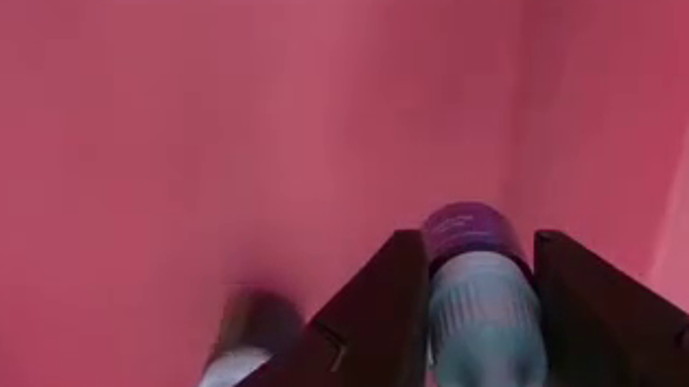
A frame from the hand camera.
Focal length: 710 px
Query: Check whether the distance from the camera to the small purple-capped bottle located at (480, 307) exceeds 2 inches.
Result: yes
Query: Please compute the straight-line distance between the small purple-capped bottle located at (480, 307) and the surface at (217, 33). Answer in a sentence.
Result: The distance of the small purple-capped bottle located at (480, 307) from the surface at (217, 33) is about 3.4 inches.
Query: camera to the surface at (42, 182) distance pls
Answer in a sentence.
Result: In this image, the depth of the surface at (42, 182) is roughly 6.5 inches.
